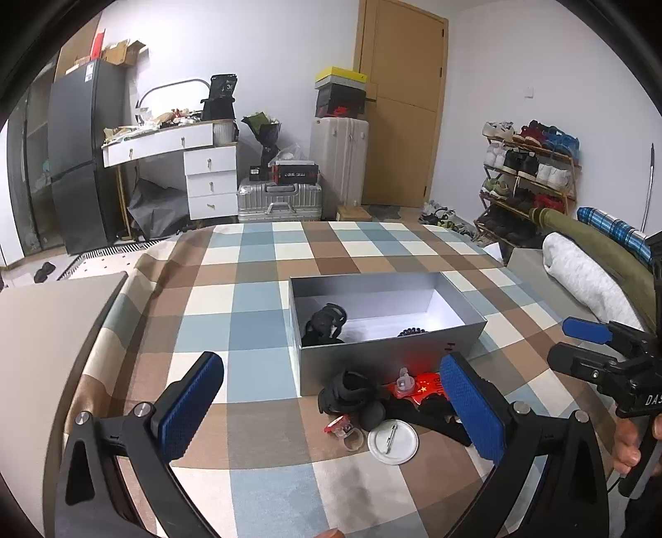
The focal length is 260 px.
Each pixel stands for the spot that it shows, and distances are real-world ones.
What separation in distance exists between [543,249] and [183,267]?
0.654 m

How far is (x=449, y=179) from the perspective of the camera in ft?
6.640

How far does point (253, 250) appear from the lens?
1.442ft

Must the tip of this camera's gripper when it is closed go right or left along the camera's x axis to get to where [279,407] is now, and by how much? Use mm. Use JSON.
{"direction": "left", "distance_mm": 44}

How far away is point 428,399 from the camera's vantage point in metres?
0.191

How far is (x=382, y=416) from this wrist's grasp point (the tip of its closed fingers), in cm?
8.9

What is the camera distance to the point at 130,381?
0.607 ft

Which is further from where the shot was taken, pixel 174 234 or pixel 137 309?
pixel 174 234

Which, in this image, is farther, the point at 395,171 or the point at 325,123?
the point at 395,171

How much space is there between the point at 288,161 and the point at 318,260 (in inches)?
42.78

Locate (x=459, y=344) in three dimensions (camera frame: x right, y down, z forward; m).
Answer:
(0.127, 0.060, 0.224)

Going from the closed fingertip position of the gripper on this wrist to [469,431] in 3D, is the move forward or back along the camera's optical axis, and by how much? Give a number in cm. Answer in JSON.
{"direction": "back", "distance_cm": 5.8}

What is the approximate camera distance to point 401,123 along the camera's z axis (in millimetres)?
1879

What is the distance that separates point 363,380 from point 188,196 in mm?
1668

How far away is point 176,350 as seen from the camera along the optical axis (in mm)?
232

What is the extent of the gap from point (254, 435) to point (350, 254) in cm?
34.5

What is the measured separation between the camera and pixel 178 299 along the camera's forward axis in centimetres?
30.3

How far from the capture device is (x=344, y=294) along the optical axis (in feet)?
0.917

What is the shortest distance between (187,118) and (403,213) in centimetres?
188.8

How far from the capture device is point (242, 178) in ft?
5.076

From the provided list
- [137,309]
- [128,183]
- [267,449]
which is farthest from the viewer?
[128,183]

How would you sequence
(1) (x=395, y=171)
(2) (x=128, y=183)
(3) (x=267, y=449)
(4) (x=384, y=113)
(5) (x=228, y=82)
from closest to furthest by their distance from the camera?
1. (3) (x=267, y=449)
2. (5) (x=228, y=82)
3. (2) (x=128, y=183)
4. (4) (x=384, y=113)
5. (1) (x=395, y=171)

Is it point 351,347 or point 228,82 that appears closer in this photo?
point 351,347

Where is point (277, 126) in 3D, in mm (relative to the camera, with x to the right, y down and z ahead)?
(-373, -1077, 1495)

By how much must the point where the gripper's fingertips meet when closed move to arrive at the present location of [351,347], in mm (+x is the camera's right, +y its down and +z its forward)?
(16, 14, 56)

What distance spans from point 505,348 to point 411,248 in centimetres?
28.5

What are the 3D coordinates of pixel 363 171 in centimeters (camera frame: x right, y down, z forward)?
(21.8, -73.6, 157.0)
